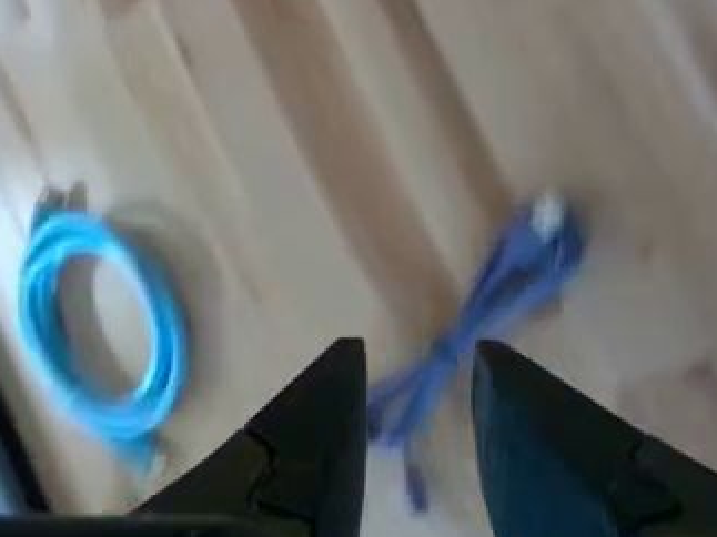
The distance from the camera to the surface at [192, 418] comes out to 43.8 cm.
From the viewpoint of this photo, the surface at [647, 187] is 29.1 cm away.
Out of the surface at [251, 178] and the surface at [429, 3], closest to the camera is the surface at [429, 3].
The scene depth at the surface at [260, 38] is 36.9 cm.
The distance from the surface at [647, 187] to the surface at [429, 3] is 12.5 cm.
